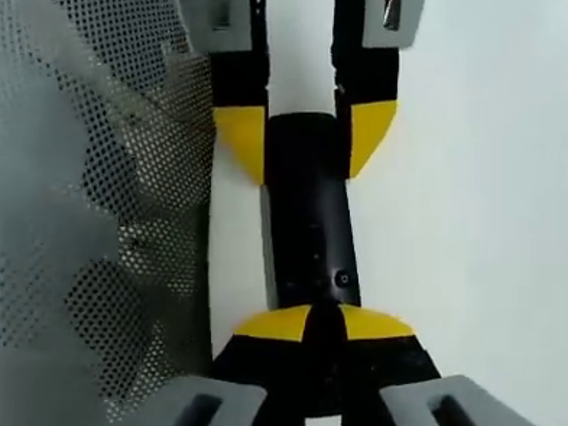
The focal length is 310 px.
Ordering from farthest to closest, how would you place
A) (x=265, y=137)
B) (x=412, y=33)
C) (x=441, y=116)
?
(x=441, y=116), (x=265, y=137), (x=412, y=33)

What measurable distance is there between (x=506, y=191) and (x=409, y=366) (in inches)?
5.70

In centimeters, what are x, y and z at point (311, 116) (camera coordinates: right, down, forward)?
(1.4, -5.1, 15.5)

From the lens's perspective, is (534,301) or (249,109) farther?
(534,301)

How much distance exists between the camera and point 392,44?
0.10 meters

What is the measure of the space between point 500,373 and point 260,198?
17.9 cm

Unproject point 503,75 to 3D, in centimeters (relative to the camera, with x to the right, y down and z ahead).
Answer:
(16.6, -10.1, 16.9)

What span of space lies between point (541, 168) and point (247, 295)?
20.6 centimetres

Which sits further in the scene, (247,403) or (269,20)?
(269,20)

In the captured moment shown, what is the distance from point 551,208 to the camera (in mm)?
148

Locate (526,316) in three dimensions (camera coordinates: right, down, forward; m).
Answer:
(0.145, 0.072, 0.136)

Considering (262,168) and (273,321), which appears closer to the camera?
(273,321)

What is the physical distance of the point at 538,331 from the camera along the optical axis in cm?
13.3

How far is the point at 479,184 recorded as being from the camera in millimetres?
155

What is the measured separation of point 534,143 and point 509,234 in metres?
0.07

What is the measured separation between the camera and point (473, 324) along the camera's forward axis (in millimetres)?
140

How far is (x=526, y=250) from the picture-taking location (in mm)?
145

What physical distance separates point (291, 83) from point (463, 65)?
12.7cm

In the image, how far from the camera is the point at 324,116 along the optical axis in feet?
0.51

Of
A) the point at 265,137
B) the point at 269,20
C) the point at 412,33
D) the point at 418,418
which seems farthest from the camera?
the point at 269,20

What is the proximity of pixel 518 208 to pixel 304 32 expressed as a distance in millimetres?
188

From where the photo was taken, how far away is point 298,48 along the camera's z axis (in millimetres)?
181

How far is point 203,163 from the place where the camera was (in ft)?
0.56
